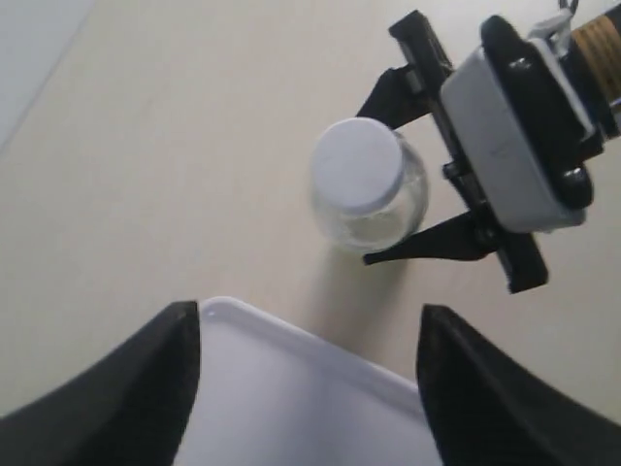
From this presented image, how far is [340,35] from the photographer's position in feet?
1.647

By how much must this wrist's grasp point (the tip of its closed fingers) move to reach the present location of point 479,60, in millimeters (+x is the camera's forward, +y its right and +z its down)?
(51, 59, -85)

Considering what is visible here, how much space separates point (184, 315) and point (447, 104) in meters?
0.133

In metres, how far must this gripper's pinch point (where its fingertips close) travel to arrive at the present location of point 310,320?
0.287

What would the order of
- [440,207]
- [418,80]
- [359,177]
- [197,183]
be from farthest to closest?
[197,183] > [440,207] > [418,80] > [359,177]

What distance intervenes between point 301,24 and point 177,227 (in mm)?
253

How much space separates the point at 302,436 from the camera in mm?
371

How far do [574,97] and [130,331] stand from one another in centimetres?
38.5

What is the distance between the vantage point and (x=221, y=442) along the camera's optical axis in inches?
14.93

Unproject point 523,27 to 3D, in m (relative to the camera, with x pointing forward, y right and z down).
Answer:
(0.469, 0.209, -0.179)

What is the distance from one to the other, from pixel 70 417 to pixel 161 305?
1.237 ft

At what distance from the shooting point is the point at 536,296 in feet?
1.248

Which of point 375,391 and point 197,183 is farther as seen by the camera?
point 197,183

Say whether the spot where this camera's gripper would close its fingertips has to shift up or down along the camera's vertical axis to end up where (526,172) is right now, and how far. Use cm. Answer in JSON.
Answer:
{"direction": "up", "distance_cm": 4.6}

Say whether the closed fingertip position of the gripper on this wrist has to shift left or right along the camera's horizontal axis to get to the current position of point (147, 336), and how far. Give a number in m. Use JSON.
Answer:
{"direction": "left", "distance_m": 0.034}

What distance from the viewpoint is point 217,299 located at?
16.42 inches

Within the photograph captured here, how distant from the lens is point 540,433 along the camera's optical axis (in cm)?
6.7

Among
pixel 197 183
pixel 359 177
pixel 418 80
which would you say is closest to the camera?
pixel 359 177

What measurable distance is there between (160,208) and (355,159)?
31.6 cm

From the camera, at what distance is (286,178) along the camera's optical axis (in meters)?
0.453

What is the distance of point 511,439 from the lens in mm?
72

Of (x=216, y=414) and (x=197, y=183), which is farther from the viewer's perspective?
(x=197, y=183)

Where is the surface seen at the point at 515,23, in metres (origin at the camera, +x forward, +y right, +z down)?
(0.471, 0.202, -0.183)

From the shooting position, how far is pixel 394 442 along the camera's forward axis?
0.359 meters

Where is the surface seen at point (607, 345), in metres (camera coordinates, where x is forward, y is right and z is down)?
(0.361, 0.224, 0.100)

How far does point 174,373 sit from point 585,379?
1.170 feet

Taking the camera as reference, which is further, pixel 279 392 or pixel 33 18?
pixel 33 18
